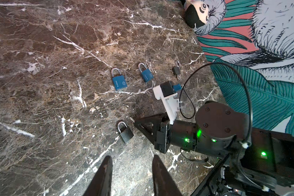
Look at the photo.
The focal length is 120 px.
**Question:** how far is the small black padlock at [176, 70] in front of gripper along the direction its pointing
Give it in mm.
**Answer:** 400 millimetres in the pointing direction.

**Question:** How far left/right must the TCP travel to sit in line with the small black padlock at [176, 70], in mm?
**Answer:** Maybe 178 millimetres to the right.

